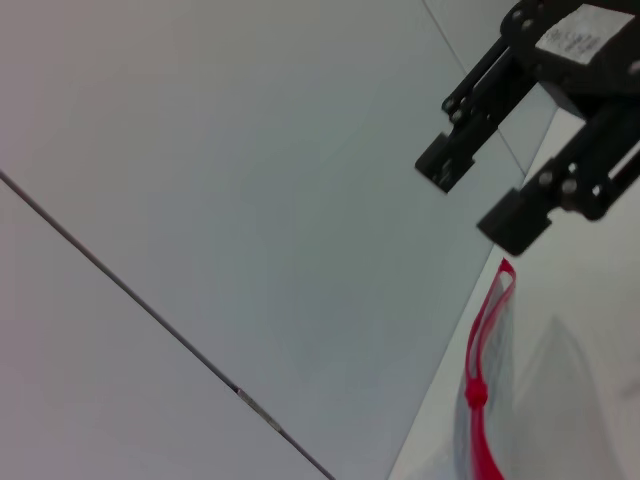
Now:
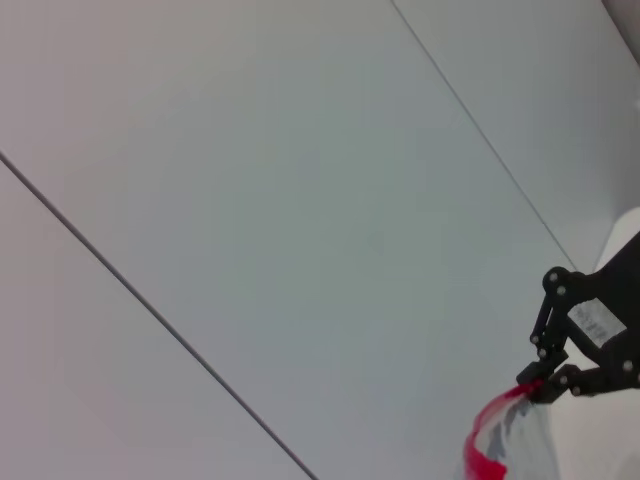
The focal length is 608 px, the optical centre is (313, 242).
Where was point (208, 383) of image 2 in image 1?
[89, 272]
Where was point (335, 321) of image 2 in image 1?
[250, 203]
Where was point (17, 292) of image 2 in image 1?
out of view
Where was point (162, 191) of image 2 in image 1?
[13, 26]
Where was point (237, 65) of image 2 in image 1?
out of view
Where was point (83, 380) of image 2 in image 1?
out of view
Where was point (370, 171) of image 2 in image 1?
[291, 27]
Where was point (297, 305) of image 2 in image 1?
[203, 183]
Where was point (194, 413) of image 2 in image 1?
[72, 308]
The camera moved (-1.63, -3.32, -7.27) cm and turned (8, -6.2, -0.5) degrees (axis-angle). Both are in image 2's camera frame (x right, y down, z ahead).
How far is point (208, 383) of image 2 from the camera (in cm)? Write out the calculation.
Match in image 1: (89, 272)
Lens distortion: small
With the camera's turn undone = (89, 272) rotated by (-8, 6.2, 0.5) degrees = (158, 354)
Shift in x = 158 - 208 = -50 px
Pixels from centre = 158 - 313 = -155 px
Depth = (focal length * move right - pixels from centre * move ahead) / shift = (608 * (-1.63) - (-155) * (-7.27)) / (-50) = (-991.04 - 1126.85) / (-50) = -2117.89 / (-50) = 42.4 cm
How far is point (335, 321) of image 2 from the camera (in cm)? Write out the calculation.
Match in image 1: (250, 203)
Lens distortion: small
With the camera's turn undone = (250, 203) rotated by (-8, 6.2, 0.5) degrees = (316, 288)
Shift in y = 288 - 321 = -33 px
Pixels from centre = 288 - 242 = 46 px
Depth = (focal length * move down - pixels from centre * move ahead) / shift = (608 * (-3.32) - 46 * (-7.27)) / (-33) = (-2018.56 - (-334.42)) / (-33) = -1684.14 / (-33) = 51.0 cm
